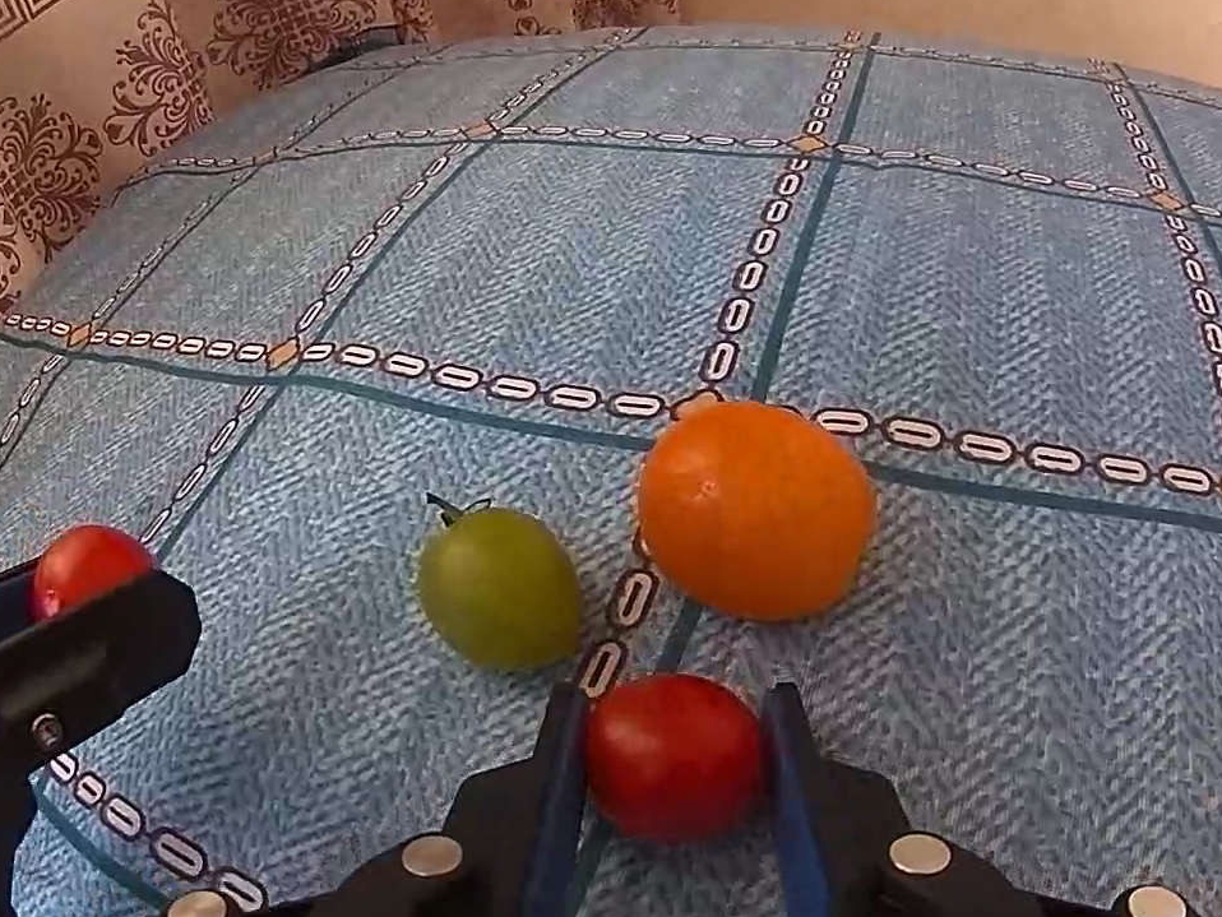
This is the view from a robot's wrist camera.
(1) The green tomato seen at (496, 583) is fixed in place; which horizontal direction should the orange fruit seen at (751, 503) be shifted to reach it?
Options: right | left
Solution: left
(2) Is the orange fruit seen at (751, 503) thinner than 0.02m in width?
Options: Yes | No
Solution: No
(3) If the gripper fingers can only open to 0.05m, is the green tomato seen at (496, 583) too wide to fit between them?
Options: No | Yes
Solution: No
